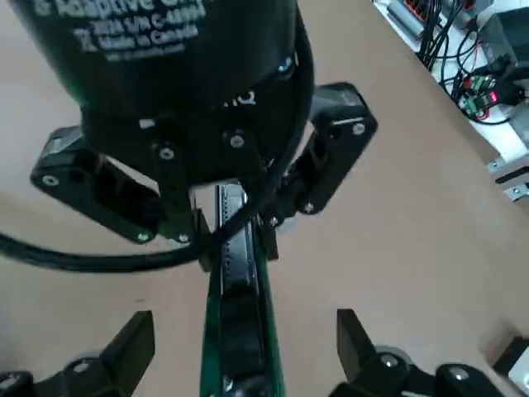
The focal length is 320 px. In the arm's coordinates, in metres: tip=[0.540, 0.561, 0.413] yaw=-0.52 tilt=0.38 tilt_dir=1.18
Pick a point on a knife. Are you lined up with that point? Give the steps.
Knife: at (238, 314)
Where the gripper would land: (248, 312)
Offset right in the image: about -0.002 m
Offset up in the image: about 0.001 m
Image right, in the arm's axes = (cos(yaw), sin(yaw)) = (cos(-0.52), sin(-0.52)) = (0.868, -0.497)
Image up, in the arm's axes = (-sin(yaw), cos(yaw)) = (0.497, 0.868)
Move = offset right * image right + offset up * image up = -0.002 * (0.868, -0.497) + 0.001 * (0.497, 0.868) = (-0.001, 0.002) m
Goal = tip + move = (0.540, 0.561) + (-0.001, 0.002) = (0.539, 0.563) m
Distance to move = sqrt((-0.001)^2 + 0.002^2) = 0.002 m
Lined up (within 0.02 m)? 0.002 < 0.02, so yes
